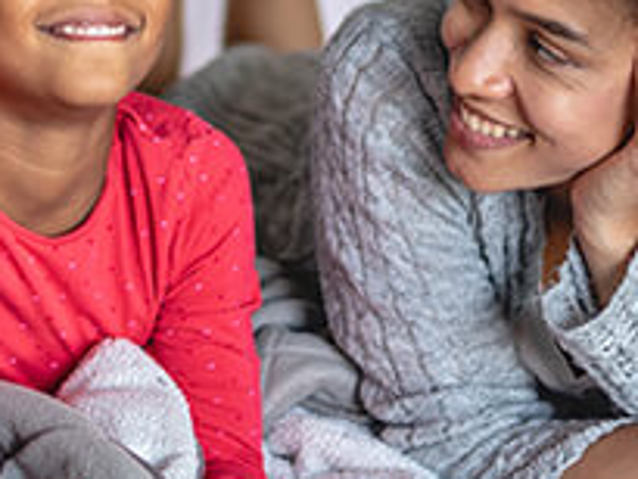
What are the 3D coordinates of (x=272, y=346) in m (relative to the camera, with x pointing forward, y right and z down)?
(1.68, -0.04, 0.10)

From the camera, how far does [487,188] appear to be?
1.45 metres

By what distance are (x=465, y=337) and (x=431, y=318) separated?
36mm

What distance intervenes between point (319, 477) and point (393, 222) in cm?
22

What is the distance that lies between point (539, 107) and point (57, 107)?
40cm

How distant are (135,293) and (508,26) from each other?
0.39 meters

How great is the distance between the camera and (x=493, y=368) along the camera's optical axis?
1.57m

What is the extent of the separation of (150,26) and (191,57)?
3.69 feet

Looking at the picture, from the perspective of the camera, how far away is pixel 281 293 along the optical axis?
1798 millimetres

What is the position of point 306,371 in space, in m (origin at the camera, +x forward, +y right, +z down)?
(1.61, -0.01, 0.12)

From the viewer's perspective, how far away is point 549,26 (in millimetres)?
1384

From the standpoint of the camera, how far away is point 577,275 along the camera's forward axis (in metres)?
1.48

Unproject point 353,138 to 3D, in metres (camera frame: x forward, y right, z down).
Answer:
(1.55, 0.03, -0.09)

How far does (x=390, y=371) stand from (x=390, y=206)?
0.15 metres

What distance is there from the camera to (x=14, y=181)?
1529mm

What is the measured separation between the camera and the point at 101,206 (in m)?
1.56

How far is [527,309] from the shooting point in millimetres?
1572

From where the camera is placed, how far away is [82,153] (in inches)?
60.5
